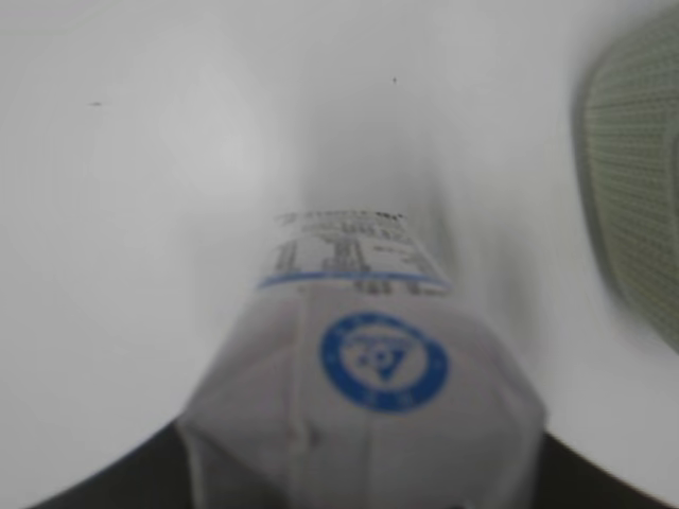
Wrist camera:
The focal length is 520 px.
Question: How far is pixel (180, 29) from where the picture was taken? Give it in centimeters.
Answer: 21.0cm

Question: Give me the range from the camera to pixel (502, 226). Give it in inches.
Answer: 9.3in

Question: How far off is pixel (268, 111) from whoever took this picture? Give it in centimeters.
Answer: 21.9cm

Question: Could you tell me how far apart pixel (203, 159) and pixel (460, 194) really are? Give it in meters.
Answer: 0.113m

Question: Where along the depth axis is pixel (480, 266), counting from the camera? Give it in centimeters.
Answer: 23.9cm

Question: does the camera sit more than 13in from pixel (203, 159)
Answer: no

